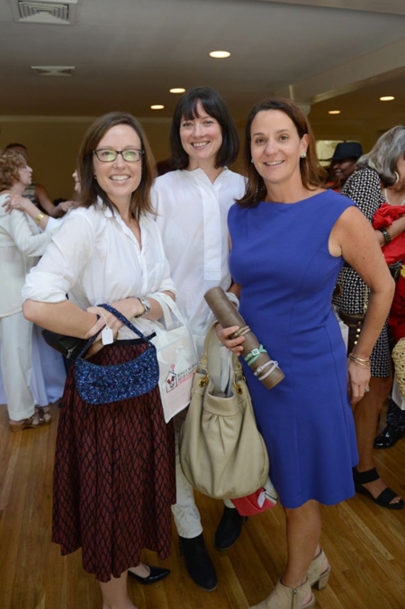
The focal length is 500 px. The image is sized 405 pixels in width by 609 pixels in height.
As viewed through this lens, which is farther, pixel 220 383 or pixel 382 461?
pixel 382 461

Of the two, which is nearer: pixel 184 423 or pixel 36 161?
pixel 184 423

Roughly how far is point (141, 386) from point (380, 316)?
80 centimetres

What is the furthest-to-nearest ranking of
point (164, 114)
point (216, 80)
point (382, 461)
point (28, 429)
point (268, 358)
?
point (164, 114) > point (216, 80) > point (28, 429) > point (382, 461) > point (268, 358)

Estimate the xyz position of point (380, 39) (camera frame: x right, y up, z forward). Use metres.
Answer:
(1.48, 2.19, 4.18)

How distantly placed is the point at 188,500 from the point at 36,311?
107 centimetres

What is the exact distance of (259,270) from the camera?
1.52 m

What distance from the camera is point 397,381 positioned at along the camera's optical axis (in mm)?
2098

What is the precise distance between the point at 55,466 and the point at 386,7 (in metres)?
3.20

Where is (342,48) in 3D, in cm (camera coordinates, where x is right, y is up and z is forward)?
(123, 223, 441)

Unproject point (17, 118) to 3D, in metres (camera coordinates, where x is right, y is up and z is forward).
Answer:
(-3.23, 3.25, 8.84)

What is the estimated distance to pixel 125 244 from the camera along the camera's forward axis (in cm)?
153

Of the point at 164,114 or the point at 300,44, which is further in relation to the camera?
the point at 164,114

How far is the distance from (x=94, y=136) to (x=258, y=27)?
271cm

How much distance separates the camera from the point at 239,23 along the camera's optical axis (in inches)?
140

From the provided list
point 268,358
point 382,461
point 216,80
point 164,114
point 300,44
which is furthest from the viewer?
point 164,114

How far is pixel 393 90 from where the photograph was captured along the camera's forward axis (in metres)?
6.26

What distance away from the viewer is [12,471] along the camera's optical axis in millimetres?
2850

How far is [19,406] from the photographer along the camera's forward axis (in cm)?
333

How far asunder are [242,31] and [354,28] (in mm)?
843

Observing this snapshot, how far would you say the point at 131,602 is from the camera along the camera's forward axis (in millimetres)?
1835

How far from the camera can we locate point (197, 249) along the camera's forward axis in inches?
72.9

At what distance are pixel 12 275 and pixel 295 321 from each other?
90.3 inches
